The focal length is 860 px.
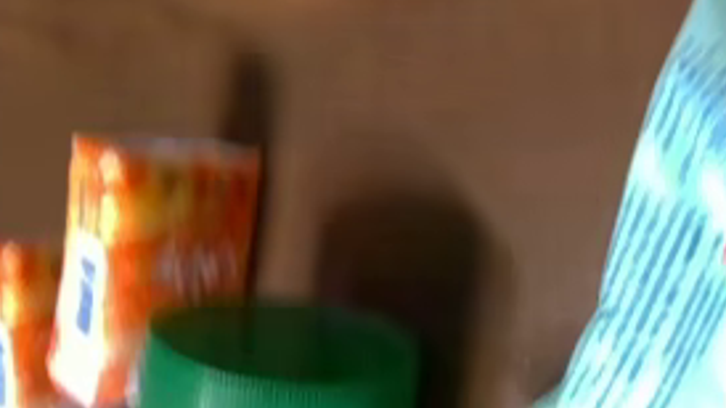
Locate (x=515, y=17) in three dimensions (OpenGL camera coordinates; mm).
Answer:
(35, 43, -198)

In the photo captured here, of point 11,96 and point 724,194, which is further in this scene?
point 11,96

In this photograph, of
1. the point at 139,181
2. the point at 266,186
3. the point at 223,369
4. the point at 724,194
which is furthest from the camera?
the point at 266,186

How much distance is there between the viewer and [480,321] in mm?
208

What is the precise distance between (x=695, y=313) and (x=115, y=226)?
15.1cm

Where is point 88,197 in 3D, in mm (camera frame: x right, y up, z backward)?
(-76, 2, -234)

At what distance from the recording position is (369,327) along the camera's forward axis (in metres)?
0.220

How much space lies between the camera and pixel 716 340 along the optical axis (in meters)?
0.141

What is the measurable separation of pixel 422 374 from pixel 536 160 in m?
0.064

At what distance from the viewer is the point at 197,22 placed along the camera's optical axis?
28.5 cm

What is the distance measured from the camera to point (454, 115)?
21.1 cm

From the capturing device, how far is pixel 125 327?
238mm

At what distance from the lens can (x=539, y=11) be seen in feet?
0.634

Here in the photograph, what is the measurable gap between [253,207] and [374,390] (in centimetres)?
9.1

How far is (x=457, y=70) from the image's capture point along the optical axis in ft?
0.689

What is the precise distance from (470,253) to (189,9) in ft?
0.455

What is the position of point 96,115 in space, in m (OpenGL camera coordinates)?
(-0.105, 0.035, -0.335)

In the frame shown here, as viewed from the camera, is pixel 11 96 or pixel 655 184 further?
pixel 11 96

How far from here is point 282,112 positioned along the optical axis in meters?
0.256

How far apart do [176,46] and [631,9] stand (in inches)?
6.62

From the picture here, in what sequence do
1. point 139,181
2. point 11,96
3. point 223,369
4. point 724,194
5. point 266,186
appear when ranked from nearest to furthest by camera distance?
point 724,194
point 223,369
point 139,181
point 266,186
point 11,96

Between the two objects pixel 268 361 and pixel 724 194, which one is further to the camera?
pixel 268 361
